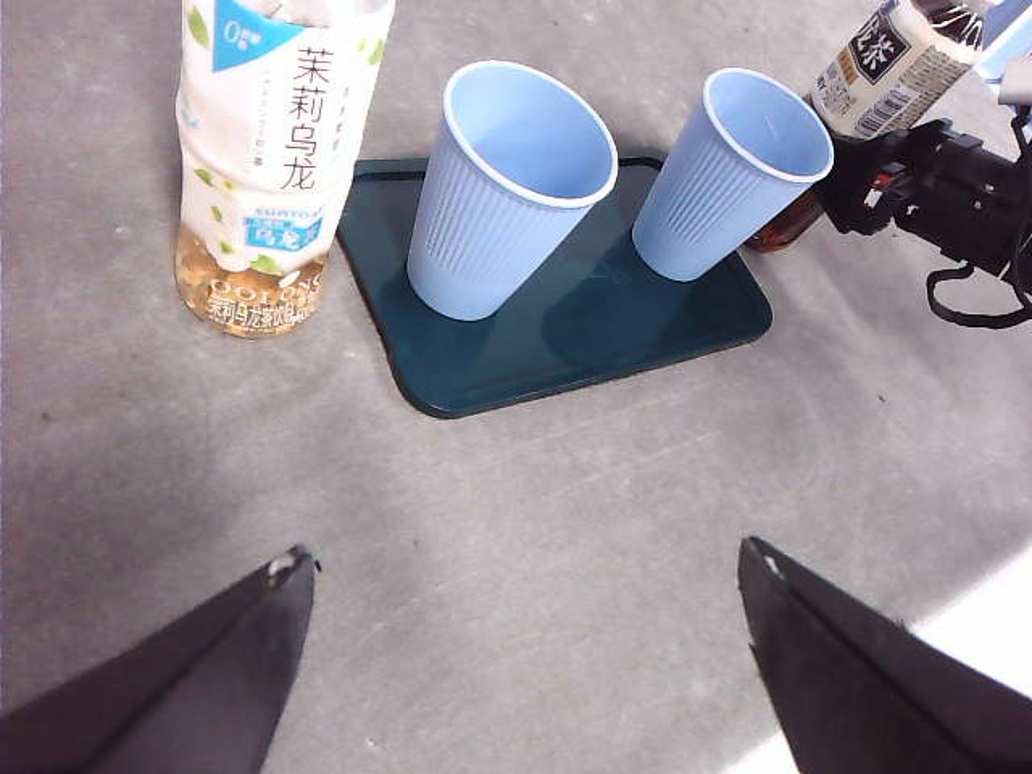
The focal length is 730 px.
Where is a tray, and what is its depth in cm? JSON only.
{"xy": [597, 318], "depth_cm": 43.3}
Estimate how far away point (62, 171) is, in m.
0.344
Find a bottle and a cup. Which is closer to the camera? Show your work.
Bottle: at (278, 81), depth ≈ 22.3 cm
Cup: at (739, 186), depth ≈ 39.5 cm
Compare the depths: 22.3 < 39.5
Closer to the camera: bottle
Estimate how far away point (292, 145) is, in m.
0.245
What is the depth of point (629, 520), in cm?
37.8
